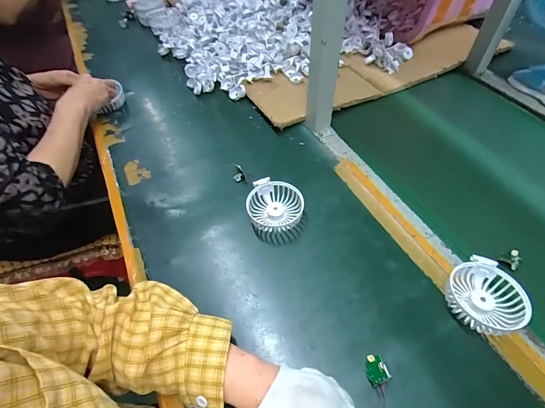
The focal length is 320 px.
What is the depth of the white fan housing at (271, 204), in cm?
52.0
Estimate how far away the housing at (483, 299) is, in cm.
40.3
